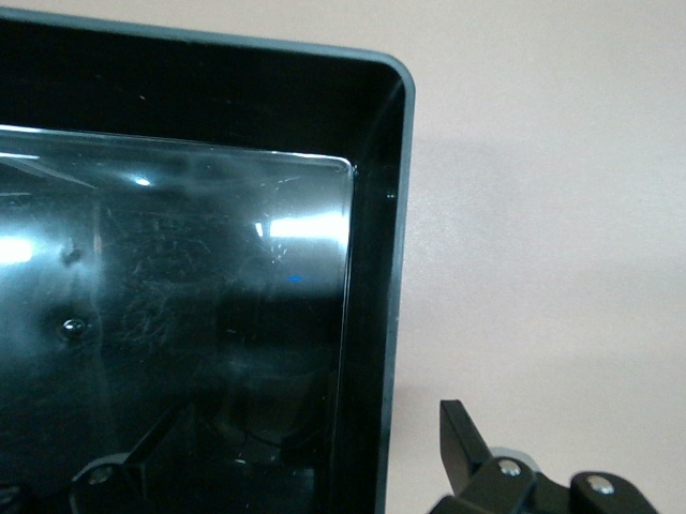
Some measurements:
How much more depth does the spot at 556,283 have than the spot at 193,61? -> 96mm.
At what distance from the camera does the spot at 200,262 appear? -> 229mm.
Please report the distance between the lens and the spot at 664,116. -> 249mm.
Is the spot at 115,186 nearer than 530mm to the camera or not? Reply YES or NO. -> YES.
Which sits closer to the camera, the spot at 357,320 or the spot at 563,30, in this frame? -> The spot at 357,320.
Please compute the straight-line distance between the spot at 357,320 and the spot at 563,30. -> 212mm.
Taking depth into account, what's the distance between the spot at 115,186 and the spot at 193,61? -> 112mm.
